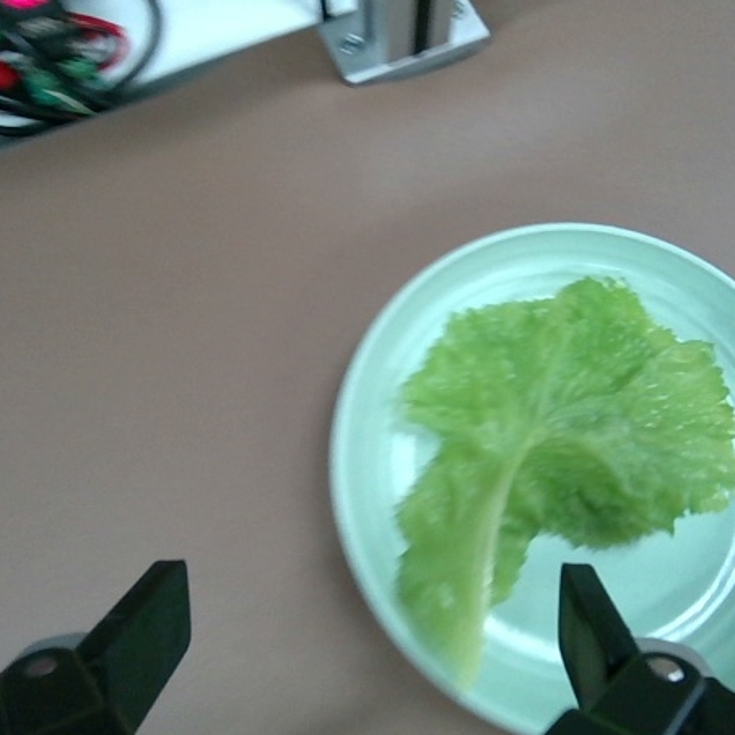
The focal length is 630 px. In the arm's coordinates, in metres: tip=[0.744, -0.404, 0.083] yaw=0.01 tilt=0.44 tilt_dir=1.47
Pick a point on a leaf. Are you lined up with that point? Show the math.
Leaf: at (563, 436)
Going straight down, the gripper lands at: (375, 598)
Error right in the picture ~ 0.073 m
Error up in the picture ~ 0.058 m
Picture right, in the arm's axes = (cos(yaw), sin(yaw)) = (cos(0.01), sin(0.01)) = (1.000, 0.010)
Picture up, in the arm's axes = (-sin(yaw), cos(yaw)) = (-0.010, 1.000)
Move = error right * picture right + error up * picture up = 0.073 * (1.000, 0.010) + 0.058 * (-0.010, 1.000) = (0.072, 0.059) m
Target = tip + move = (0.744, -0.404) + (0.072, 0.059) = (0.816, -0.345) m
Length of the move = sqrt(0.072**2 + 0.059**2) = 0.093 m
Lined up (within 0.02 m)? 0.093 >= 0.02, so no
